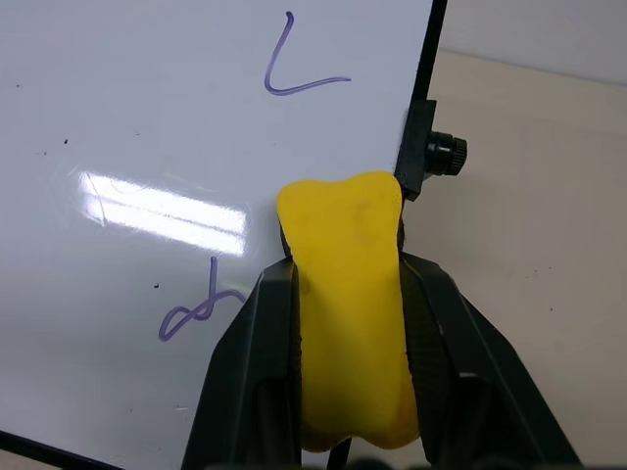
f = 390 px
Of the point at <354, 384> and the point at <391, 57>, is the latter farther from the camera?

yes

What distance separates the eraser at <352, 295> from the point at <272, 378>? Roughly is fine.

Looks like 36 millimetres.

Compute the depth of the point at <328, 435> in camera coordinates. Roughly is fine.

Approximately 85 millimetres.

